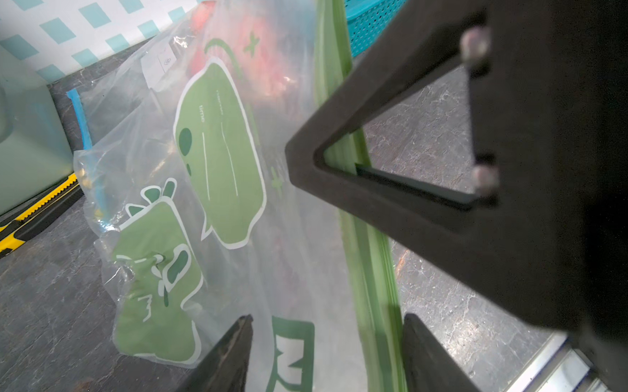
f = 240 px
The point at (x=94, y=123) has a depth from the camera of 15.2 inches.
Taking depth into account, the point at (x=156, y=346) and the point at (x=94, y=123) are 12.9 inches apart.
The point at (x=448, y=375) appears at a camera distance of 2.5 inches.
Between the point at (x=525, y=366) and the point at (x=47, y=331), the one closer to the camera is the point at (x=525, y=366).
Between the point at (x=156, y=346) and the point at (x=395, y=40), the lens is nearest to the point at (x=395, y=40).
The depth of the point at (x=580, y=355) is 9.6 inches.
